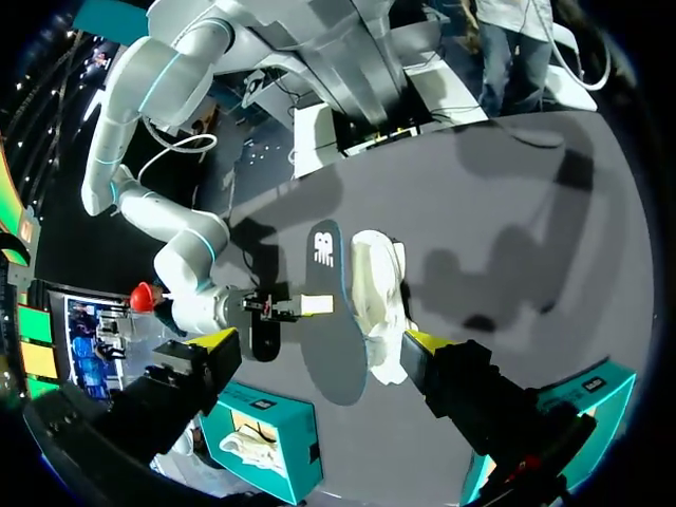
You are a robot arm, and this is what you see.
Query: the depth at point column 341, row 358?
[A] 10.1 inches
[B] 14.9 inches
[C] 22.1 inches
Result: A
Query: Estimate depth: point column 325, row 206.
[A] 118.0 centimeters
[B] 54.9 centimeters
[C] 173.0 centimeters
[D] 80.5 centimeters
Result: B
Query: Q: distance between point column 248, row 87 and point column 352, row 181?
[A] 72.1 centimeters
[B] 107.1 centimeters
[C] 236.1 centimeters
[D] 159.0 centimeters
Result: B
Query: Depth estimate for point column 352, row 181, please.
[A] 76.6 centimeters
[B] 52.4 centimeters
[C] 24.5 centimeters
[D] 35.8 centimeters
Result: B
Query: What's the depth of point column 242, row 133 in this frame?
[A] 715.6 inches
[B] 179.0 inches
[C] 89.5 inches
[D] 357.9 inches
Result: C
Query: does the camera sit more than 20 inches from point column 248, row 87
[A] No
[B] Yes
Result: B
